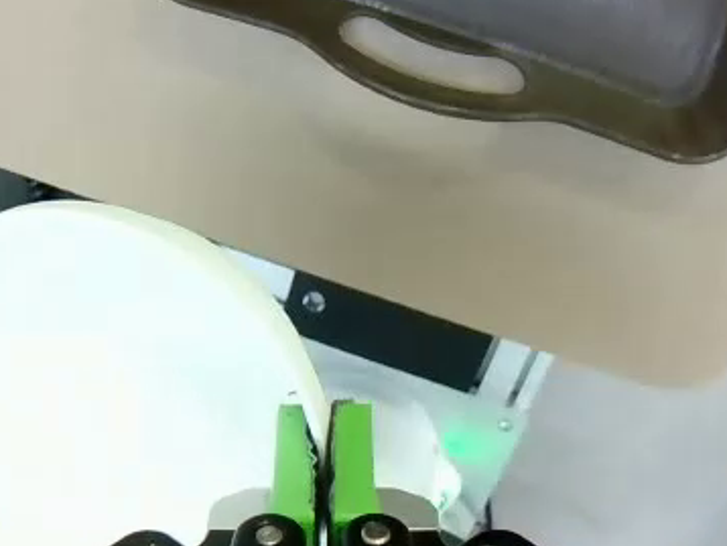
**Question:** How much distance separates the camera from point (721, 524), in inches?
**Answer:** Roughly 58.4in.

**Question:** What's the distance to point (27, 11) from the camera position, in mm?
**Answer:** Roughly 343mm.

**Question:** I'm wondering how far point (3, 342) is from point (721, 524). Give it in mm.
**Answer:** Roughly 1703mm.

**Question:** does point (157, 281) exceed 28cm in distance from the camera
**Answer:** No.

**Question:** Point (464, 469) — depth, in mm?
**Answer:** Roughly 560mm.

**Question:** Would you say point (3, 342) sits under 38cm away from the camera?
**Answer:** Yes.

